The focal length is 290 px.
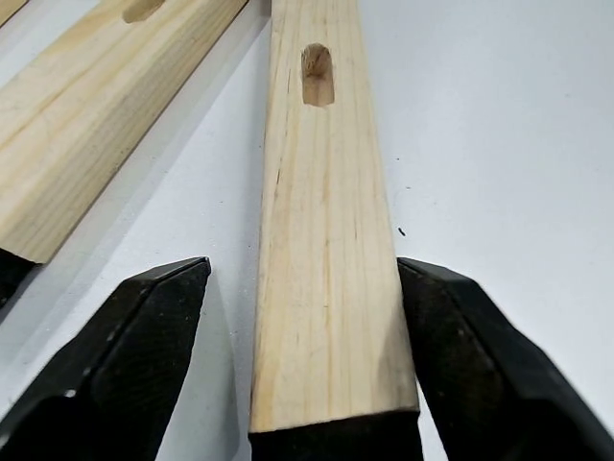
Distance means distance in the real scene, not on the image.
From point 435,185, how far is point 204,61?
0.409 feet

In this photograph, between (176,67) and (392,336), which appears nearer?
(392,336)

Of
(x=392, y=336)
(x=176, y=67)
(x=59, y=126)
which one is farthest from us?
(x=176, y=67)

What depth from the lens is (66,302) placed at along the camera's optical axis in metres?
0.10

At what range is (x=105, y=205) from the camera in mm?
113

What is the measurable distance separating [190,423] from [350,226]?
0.246 ft

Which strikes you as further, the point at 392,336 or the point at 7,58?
the point at 7,58

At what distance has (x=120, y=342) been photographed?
57 mm

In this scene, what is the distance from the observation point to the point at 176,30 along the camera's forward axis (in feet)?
0.42

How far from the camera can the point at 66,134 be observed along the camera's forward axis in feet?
0.33

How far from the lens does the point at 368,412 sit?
2.64 inches

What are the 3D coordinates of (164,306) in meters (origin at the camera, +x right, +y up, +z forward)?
(-0.034, -0.014, 0.071)

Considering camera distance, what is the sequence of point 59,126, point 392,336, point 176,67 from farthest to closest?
1. point 176,67
2. point 59,126
3. point 392,336

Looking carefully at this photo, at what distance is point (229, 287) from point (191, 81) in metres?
0.10

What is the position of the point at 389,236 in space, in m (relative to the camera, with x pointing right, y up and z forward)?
(0.026, 0.004, 0.089)

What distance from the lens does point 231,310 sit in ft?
0.32

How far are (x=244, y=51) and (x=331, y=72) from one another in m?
0.06

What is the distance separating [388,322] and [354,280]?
0.01 metres

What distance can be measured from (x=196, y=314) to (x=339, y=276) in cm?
4.4

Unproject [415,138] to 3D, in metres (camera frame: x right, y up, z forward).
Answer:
(0.046, 0.046, 0.120)

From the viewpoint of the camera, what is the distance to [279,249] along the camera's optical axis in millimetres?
85

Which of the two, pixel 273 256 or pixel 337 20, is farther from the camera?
pixel 337 20

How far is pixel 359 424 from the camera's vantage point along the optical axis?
66 millimetres
